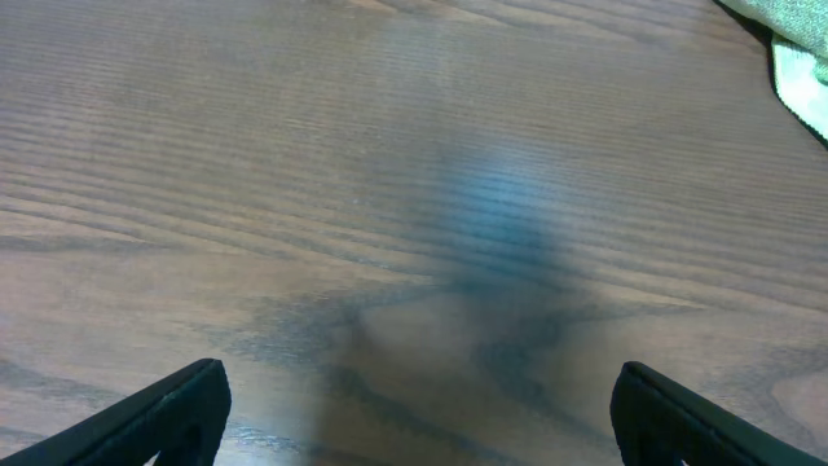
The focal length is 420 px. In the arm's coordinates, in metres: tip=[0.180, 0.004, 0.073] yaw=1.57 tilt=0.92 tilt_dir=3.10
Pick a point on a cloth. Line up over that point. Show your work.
Cloth: pixel (804, 71)
Spot straight below the gripper: (400, 409)
Gap right in the picture ≈ 0.252 m
Gap up in the picture ≈ 0.202 m
Picture right, in the arm's axes = (cos(yaw), sin(yaw)) = (cos(1.57), sin(1.57)) = (0.001, 1.000)
Picture up, in the arm's axes = (-sin(yaw), cos(yaw)) = (-1.000, 0.001)
Move = gap right × picture right + gap up × picture up = 0.252 × (0.001, 1.000) + 0.202 × (-1.000, 0.001) = (-0.202, 0.252) m
Goal = tip + move = (0.180, 0.004) + (-0.202, 0.252) = (-0.022, 0.256) m
Distance to move = √((-0.202)² + 0.252²) = 0.323 m
Lined up to begin with (within 0.02 m)? 0.323 ≥ 0.02, so no
